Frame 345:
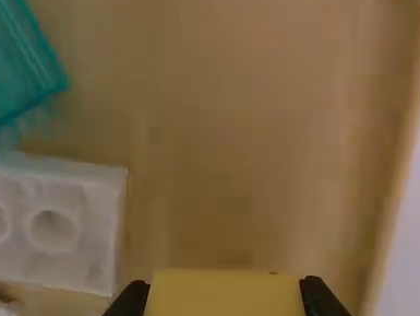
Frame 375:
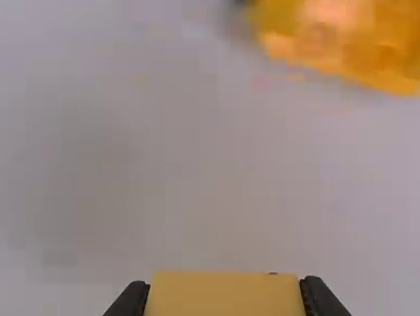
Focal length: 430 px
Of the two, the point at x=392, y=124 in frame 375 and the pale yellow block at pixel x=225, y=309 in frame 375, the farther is the point at x=392, y=124 in frame 375.
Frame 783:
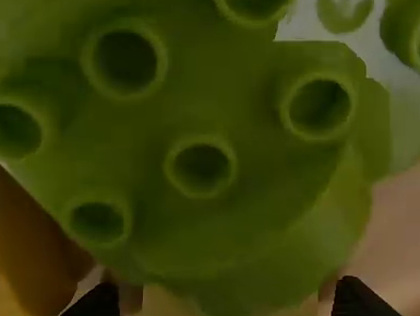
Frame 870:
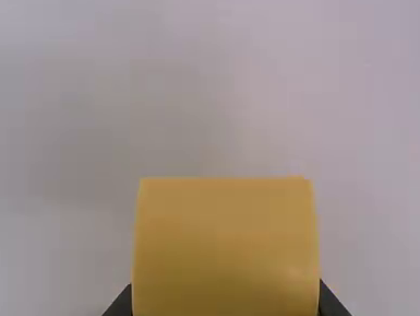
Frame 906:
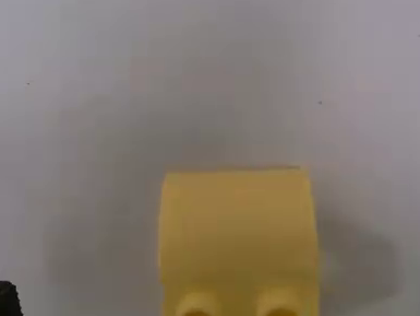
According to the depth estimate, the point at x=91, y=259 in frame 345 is 11.5 cm from the camera.
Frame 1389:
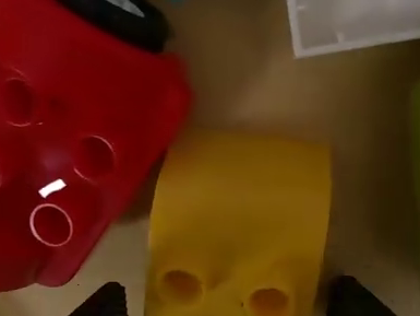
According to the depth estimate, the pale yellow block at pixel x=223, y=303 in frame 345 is 8.4 cm from the camera.
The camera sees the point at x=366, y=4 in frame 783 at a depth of 5.0 cm.
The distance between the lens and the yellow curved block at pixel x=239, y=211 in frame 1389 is 7.5 cm.
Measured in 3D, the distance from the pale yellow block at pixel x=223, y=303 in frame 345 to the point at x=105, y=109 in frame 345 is 5.9 cm.
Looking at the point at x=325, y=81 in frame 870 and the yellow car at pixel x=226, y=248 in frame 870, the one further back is the point at x=325, y=81 in frame 870.
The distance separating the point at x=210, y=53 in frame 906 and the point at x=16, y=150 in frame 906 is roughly 5.1 cm.
